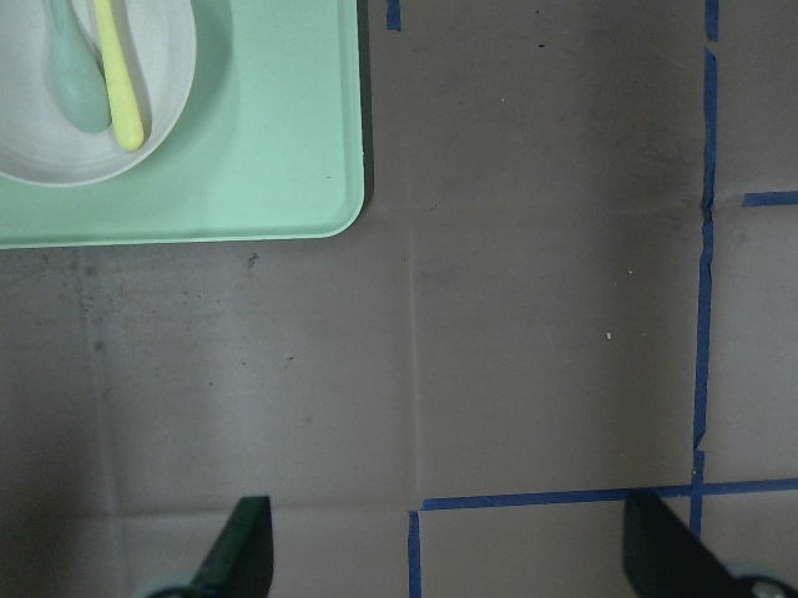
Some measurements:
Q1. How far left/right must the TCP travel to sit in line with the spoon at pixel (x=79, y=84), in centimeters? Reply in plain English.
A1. The left-right offset of the spoon at pixel (x=79, y=84) with respect to the end effector is 24.9cm left.

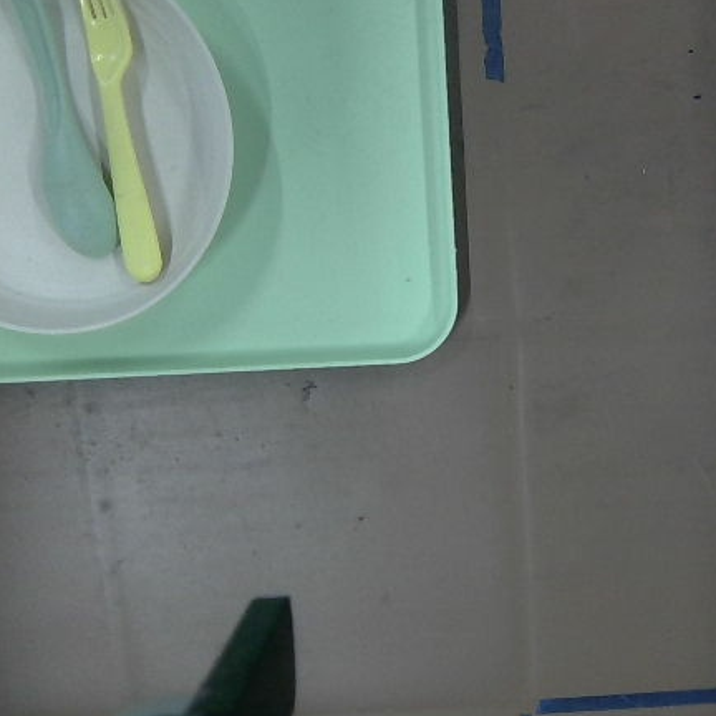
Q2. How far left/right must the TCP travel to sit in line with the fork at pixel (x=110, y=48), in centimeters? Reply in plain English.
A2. The left-right offset of the fork at pixel (x=110, y=48) with respect to the end effector is 19.7cm left.

